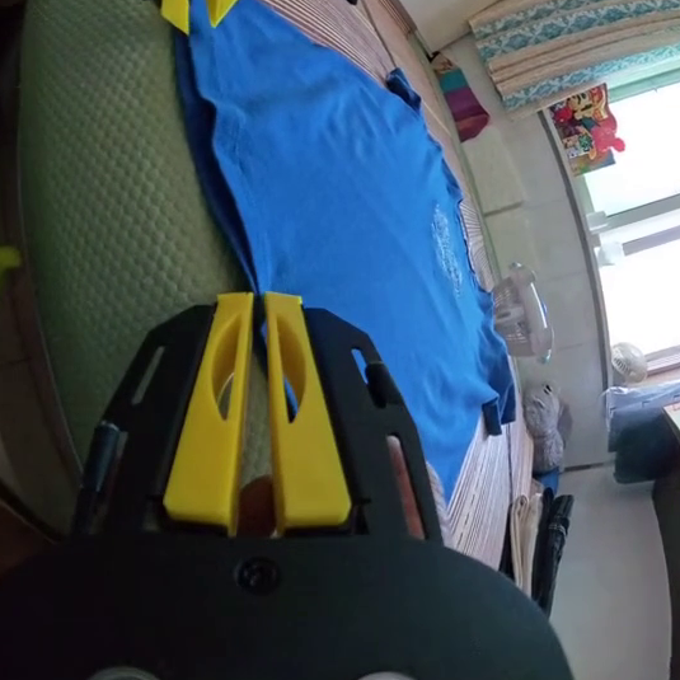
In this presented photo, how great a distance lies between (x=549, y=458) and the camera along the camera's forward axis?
2.498m

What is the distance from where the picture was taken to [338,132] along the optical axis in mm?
438

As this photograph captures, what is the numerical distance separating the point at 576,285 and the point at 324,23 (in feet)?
9.207

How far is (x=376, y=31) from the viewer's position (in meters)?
1.102

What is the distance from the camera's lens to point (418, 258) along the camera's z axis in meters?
0.612

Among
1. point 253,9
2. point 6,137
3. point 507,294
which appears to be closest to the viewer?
point 253,9

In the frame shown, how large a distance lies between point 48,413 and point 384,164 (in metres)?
0.946

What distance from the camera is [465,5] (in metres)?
1.872

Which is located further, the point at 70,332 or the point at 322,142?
the point at 322,142

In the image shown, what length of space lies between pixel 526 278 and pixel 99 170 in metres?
1.657

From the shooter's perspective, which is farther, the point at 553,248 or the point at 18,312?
the point at 553,248

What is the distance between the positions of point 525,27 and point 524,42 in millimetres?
148

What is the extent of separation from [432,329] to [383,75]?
0.673 m

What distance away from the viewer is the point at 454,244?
0.903 meters

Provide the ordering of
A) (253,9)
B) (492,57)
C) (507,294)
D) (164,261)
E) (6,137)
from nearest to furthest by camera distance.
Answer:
(164,261) < (253,9) < (6,137) < (507,294) < (492,57)

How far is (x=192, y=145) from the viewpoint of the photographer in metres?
0.251

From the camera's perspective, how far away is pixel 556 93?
6.888 feet

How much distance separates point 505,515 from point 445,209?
1.062m

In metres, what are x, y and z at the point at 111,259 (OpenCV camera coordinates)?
(-0.185, -0.064, 0.246)

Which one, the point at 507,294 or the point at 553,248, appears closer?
the point at 507,294

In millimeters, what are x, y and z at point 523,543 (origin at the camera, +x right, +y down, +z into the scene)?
(674, 716, 1101)

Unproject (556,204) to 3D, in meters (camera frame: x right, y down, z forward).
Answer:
(1.752, -0.992, 2.468)

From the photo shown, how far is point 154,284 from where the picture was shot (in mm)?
254
